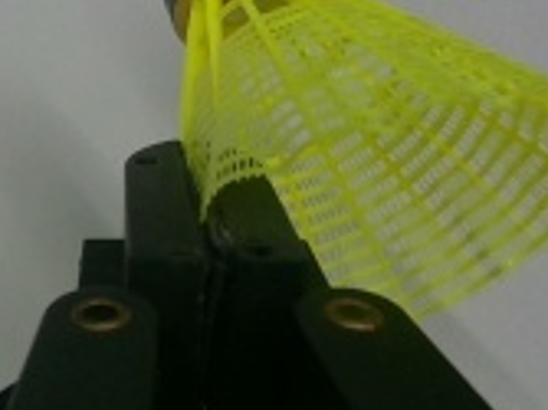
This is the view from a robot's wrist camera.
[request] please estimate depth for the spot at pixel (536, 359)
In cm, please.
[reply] 19.8
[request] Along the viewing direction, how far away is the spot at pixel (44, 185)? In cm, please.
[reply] 16.7
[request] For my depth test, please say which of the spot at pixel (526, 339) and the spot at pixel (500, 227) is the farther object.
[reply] spot at pixel (526, 339)
